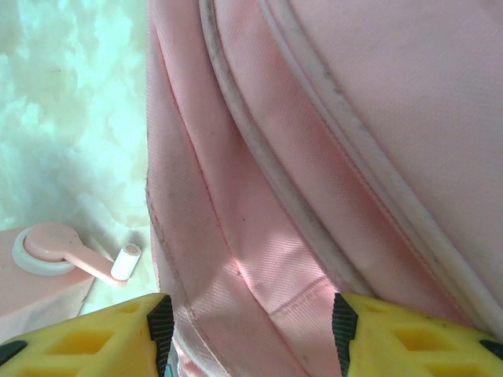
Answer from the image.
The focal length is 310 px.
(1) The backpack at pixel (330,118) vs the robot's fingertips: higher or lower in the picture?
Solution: higher
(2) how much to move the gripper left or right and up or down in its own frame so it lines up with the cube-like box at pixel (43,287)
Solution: left: 118 mm / down: 51 mm
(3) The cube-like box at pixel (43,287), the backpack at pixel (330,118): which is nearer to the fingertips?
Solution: the backpack
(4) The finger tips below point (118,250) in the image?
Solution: yes
